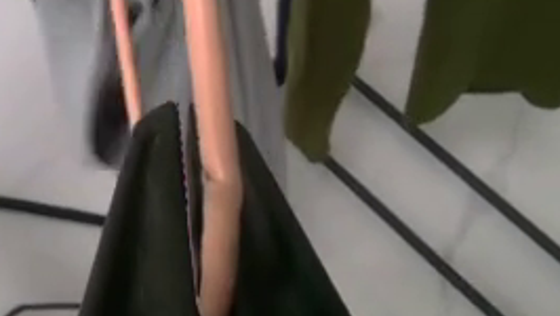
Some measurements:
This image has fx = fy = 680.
Under 50 inches from the camera, point (318, 34)? yes
Point (428, 293) is how far from the camera (inches)? No need to be exact. Say it as you would aloud. forty-five inches
What is the distance between the camera and point (17, 13) (inches)? No need to be exact. Say it as you would aloud. fifty-two inches
At what distance from the camera does point (554, 93) appear (inches)? No need to be exact. Say it as you would aloud. thirty-one inches
Tell me how far it is between point (17, 13) and point (470, 268). Report lengths in inches. No need to be exact. Say it as you would aloud. thirty-eight inches
Please tell me the depth of point (30, 215) as seen from the camera. Report lengths in inches. No need to be exact. Say it as you would aloud. forty-five inches
Let me know the depth of point (470, 268). Report lengths in inches. No need to be exact. Say it as you would aloud. forty-six inches
